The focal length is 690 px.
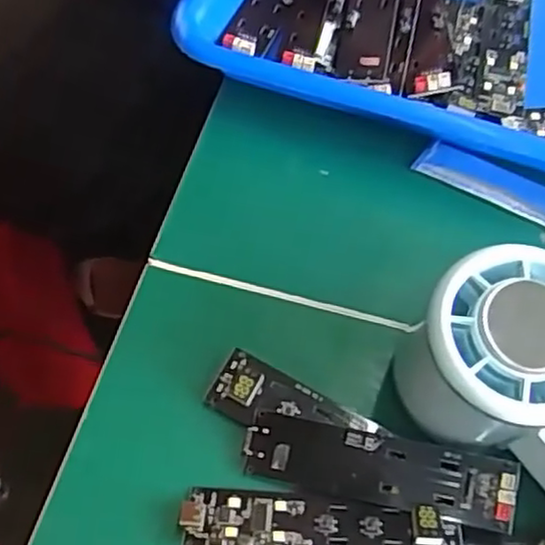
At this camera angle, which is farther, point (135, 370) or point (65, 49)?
point (65, 49)

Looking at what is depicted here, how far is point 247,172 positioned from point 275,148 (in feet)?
0.062

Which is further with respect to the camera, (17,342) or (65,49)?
(17,342)

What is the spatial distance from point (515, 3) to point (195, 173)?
0.185 m

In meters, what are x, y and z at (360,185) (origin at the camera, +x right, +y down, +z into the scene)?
(0.039, -0.038, 0.314)

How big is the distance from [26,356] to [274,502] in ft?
1.481

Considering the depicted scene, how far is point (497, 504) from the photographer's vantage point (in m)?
0.225

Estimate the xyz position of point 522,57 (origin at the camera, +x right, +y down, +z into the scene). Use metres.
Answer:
(0.119, -0.101, 0.342)

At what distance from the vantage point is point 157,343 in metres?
0.271

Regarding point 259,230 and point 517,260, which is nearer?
point 517,260

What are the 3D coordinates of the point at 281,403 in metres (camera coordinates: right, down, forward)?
(0.003, 0.048, 0.251)

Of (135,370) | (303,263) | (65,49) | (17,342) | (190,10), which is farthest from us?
(17,342)

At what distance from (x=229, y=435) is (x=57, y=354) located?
0.419m

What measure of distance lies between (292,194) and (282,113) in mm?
48

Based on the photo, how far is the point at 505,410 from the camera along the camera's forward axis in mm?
203

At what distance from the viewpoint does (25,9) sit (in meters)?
0.419

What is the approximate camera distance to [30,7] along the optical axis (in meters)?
0.422

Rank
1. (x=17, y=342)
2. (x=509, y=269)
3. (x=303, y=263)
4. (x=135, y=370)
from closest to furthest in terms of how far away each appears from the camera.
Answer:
(x=509, y=269), (x=135, y=370), (x=303, y=263), (x=17, y=342)

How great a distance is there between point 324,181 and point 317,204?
1.3 centimetres

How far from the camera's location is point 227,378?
0.837 ft

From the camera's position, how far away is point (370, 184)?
0.314 meters

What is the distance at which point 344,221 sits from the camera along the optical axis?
30.3 centimetres

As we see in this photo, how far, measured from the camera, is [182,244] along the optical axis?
0.293m
